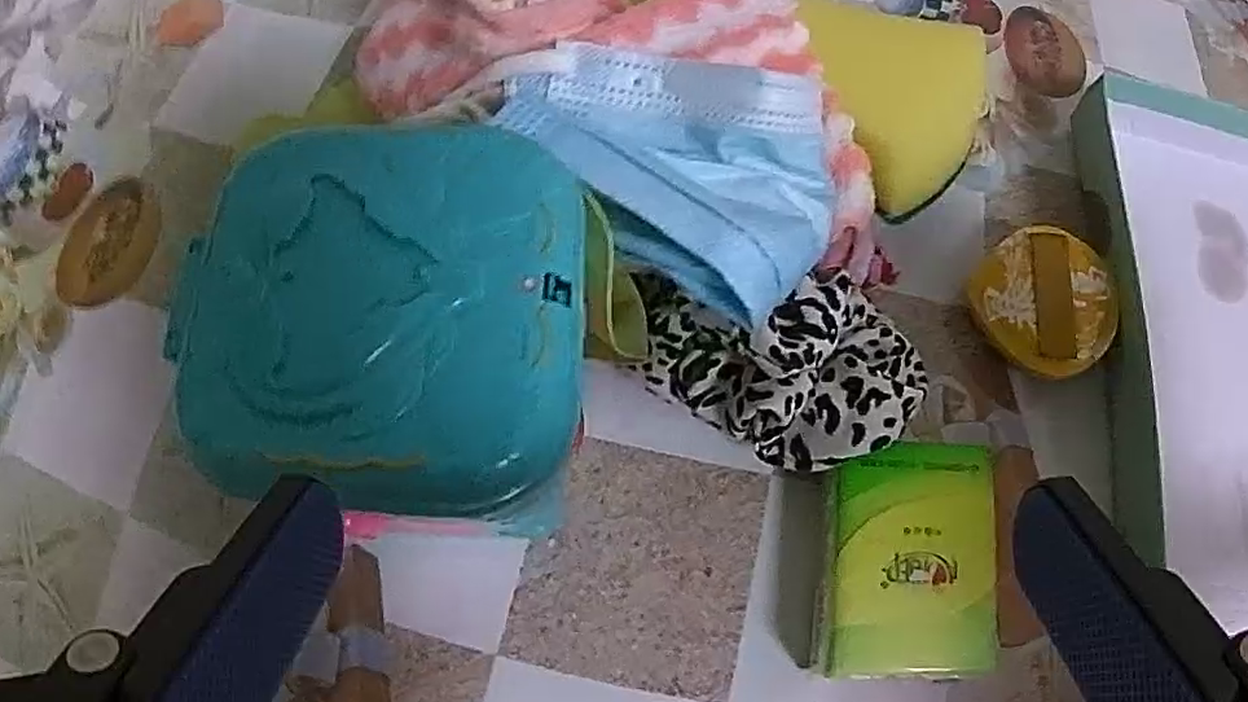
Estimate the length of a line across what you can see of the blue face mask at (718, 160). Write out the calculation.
Actual span: about 8.1 cm
Edge pixels: (588, 44), (821, 253)
Span in the image = sqrt((821 - 588)^2 + (253 - 44)^2) = 313 px
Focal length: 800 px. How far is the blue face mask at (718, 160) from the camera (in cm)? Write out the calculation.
Depth = focal length * actual span / span in the image = 800 * 8.1 / 313 = 20.7 cm
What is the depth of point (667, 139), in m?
0.197
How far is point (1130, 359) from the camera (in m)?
0.217
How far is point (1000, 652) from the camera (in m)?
0.195
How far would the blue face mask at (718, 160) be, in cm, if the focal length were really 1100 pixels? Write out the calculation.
Depth = focal length * actual span / span in the image = 1100 * 8.1 / 313 = 28.5 cm
